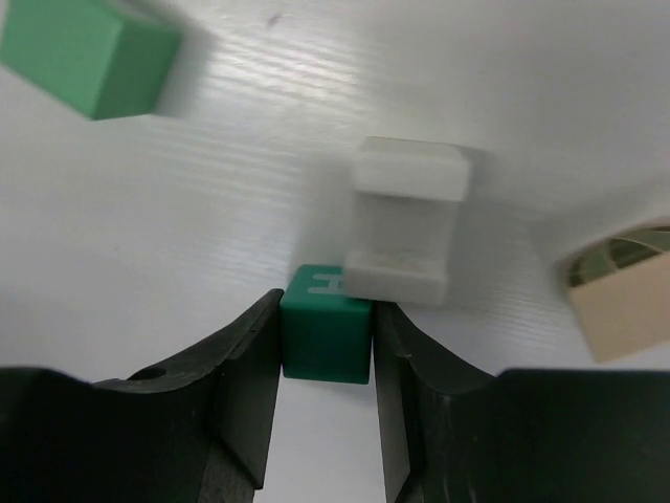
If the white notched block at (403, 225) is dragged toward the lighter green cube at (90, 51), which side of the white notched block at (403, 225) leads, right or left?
left
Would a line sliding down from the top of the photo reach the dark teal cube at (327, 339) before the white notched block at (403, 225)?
no
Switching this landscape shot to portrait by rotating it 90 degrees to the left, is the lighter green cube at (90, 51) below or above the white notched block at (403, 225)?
below
